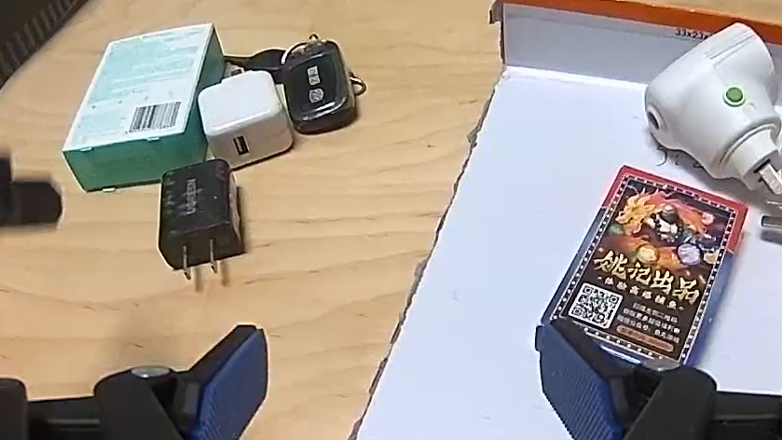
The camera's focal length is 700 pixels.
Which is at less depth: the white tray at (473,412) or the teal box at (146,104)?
white tray

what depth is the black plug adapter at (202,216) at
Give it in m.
0.295

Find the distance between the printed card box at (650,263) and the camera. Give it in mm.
248

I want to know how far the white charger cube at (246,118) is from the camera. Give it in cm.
33.0

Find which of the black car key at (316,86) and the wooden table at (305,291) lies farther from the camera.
black car key

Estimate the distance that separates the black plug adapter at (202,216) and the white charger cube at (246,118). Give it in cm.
5.8

